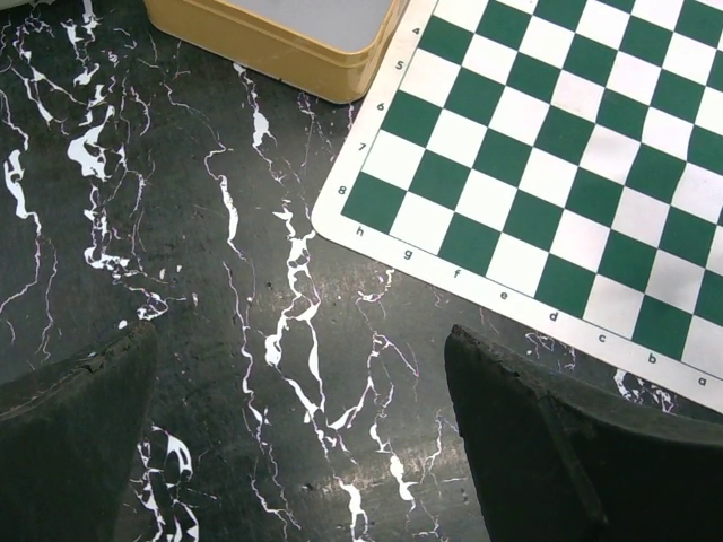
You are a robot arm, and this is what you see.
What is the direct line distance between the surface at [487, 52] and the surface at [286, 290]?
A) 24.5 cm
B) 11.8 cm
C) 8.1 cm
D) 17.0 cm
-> A)
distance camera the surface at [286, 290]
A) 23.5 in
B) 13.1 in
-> B)
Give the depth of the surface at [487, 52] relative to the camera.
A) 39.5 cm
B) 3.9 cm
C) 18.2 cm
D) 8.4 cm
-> A)
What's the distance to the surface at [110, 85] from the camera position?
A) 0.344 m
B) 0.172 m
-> A)
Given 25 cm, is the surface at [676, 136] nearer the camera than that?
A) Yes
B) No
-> B)
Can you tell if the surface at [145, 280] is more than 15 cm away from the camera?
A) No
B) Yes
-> B)
